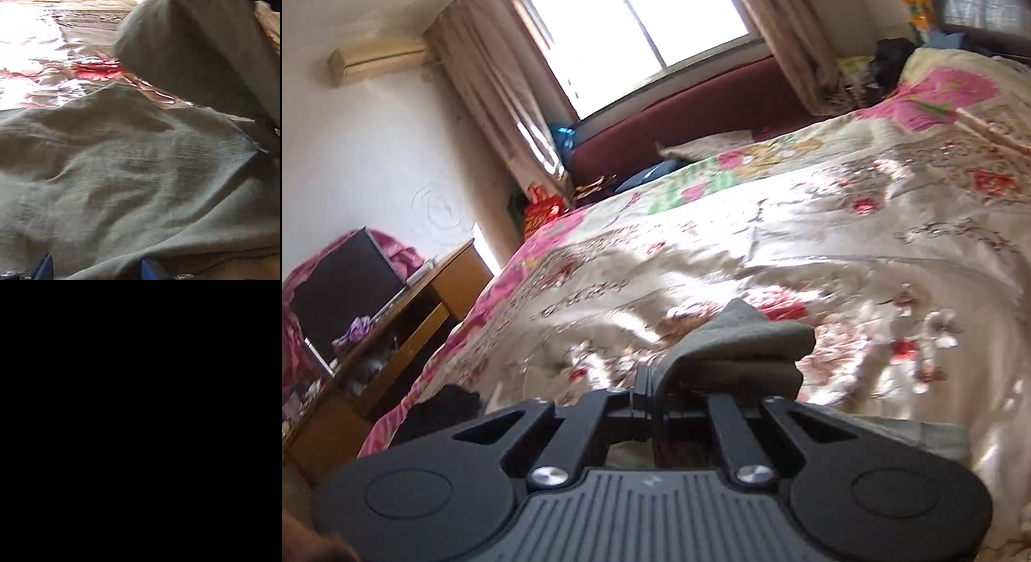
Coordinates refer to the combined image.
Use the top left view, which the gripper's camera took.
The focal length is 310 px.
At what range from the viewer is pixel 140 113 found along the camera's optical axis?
28.3cm

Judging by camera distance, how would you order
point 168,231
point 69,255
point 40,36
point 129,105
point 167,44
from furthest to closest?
point 40,36, point 129,105, point 167,44, point 168,231, point 69,255

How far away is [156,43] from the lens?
213 mm

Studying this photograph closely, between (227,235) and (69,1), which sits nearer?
(227,235)

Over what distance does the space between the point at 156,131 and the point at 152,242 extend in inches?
4.74

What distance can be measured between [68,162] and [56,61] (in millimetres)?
295

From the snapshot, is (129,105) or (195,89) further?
(129,105)

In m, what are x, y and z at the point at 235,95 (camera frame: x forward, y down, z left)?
(0.234, -0.036, -0.074)

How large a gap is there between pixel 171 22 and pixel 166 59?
2.9 centimetres

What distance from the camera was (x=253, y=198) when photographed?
219 millimetres

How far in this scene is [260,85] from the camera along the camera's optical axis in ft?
0.653

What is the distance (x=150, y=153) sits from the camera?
24.7cm

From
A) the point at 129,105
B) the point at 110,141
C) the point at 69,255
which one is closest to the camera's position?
the point at 69,255

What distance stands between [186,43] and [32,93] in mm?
233

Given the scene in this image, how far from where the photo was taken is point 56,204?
0.622 ft

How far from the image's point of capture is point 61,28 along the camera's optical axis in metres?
0.635

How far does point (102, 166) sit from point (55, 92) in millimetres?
198

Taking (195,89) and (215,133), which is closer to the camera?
(195,89)

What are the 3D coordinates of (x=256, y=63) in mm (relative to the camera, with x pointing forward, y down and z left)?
(192, -51, -77)

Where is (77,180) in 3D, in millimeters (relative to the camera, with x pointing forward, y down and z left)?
(210, 27, 43)

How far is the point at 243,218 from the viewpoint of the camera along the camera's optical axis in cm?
20.2

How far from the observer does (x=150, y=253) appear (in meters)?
0.156

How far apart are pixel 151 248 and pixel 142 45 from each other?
0.453 ft
